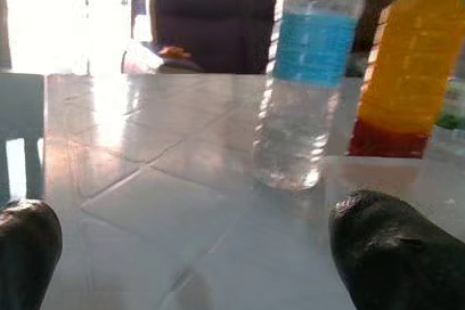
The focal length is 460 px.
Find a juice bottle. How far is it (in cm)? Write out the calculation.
Position in the image: (422, 29)
Edges: (373, 43), (452, 66)
Span in pixels = √((452 - 373)² + (66 - 43)²) = 82 px
True span ≈ 6.5 cm
Depth = focal length × true span / span in pixels = 460 × 6.5 / 82 = 36.5 cm
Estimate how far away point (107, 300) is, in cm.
26.4
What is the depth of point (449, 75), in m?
0.381
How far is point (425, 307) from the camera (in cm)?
6.9
